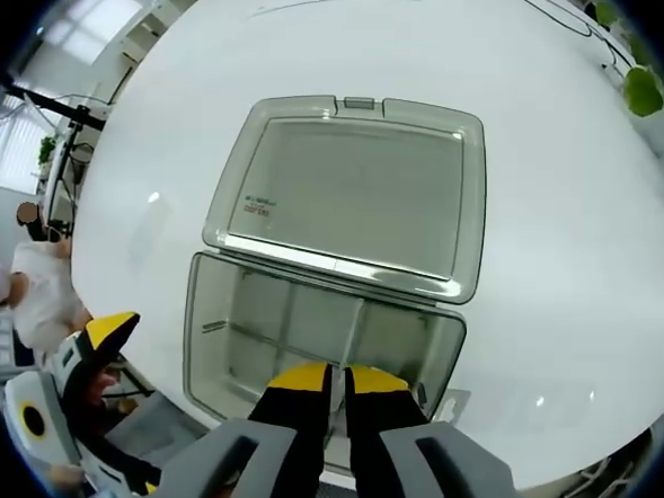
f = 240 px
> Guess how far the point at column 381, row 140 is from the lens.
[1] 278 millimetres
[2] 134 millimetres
[2]
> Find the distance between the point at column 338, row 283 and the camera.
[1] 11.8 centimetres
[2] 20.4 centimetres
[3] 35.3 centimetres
[1]
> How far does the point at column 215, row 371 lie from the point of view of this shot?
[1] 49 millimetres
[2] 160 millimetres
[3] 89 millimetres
[2]
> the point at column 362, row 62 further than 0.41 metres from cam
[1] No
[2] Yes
[1]
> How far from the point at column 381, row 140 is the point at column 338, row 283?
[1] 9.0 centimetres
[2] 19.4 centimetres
[1]
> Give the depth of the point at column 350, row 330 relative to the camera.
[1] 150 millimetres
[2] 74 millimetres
[1]
